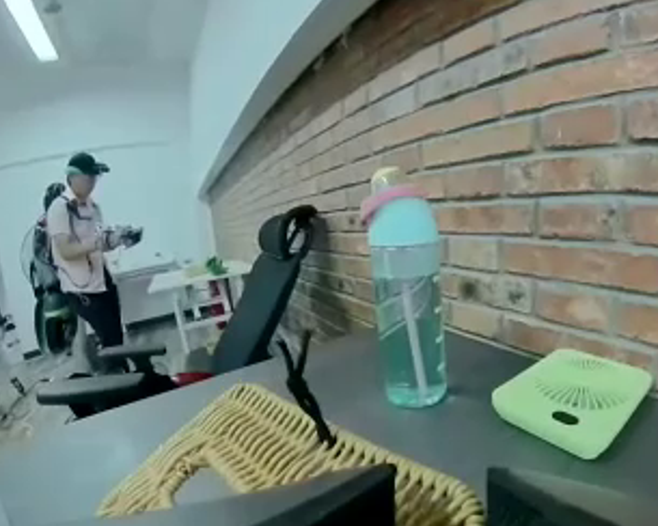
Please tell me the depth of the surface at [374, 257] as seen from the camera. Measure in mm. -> Roughly 361 millimetres from the viewpoint.
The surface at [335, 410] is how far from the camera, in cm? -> 38.7 centimetres, roughly.
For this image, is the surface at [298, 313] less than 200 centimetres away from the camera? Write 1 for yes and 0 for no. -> 1
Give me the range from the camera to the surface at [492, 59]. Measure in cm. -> It's 42.0 centimetres away.
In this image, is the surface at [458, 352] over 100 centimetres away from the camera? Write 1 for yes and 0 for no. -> 0
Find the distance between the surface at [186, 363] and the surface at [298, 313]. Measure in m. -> Close to 0.597 metres.
